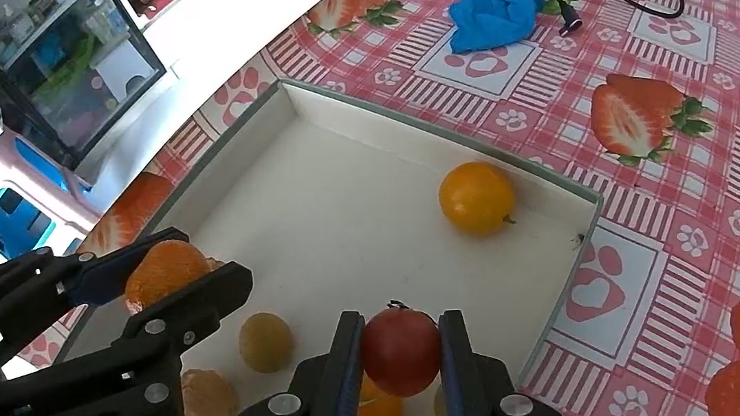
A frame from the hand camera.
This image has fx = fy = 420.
Looking at the picture, what's the actual width of the round yellow-orange fruit at 475,193, in millimeters?
34 mm
